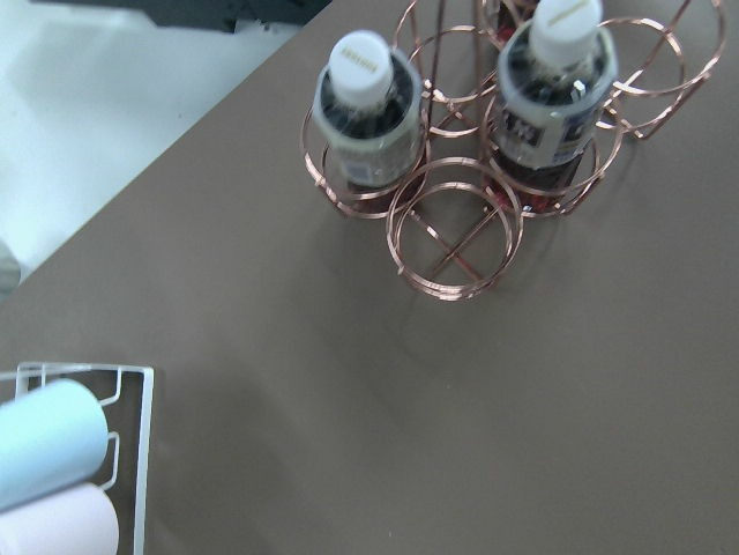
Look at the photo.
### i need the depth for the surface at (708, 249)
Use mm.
approximately 414 mm

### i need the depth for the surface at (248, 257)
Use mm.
approximately 459 mm

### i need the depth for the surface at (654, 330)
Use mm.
approximately 415 mm

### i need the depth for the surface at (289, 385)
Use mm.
approximately 446 mm

